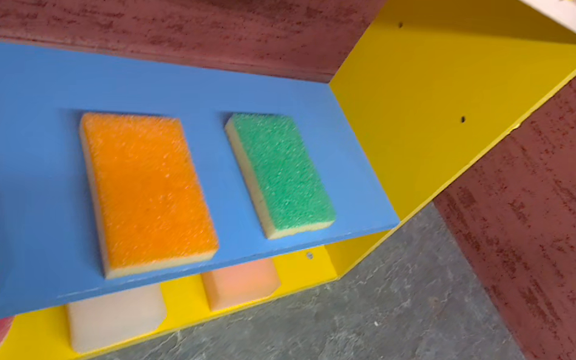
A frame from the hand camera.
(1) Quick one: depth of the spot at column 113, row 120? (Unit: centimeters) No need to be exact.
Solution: 33
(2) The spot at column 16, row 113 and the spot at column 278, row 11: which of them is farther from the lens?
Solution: spot at column 278, row 11
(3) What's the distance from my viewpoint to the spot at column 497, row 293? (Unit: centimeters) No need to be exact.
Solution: 74
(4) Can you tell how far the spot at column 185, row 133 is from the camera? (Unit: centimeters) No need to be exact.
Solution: 38
